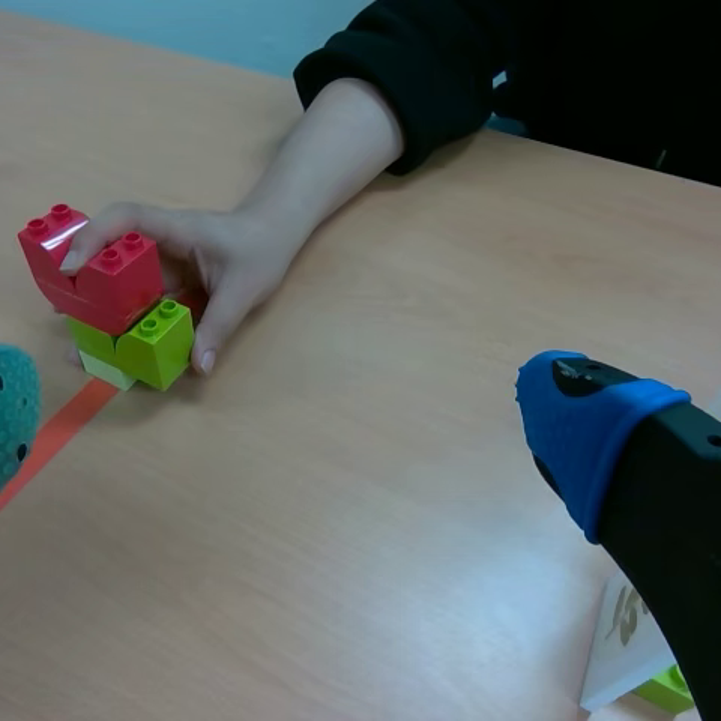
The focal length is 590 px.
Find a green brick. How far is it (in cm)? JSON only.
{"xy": [155, 346], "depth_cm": 30.8}
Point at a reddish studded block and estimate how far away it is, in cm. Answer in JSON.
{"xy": [116, 289], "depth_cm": 28.9}
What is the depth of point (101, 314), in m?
0.307
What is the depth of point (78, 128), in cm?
56.4
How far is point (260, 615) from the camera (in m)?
0.269
